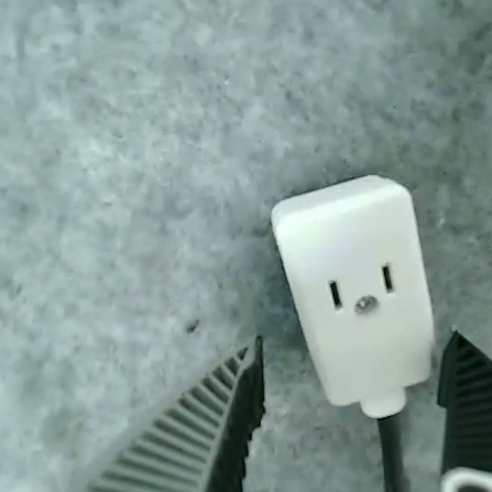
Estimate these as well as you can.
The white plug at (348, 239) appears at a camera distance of 10.6 centimeters.
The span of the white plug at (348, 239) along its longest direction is 5.8 centimeters.
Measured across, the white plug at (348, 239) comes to 3.0 centimeters.
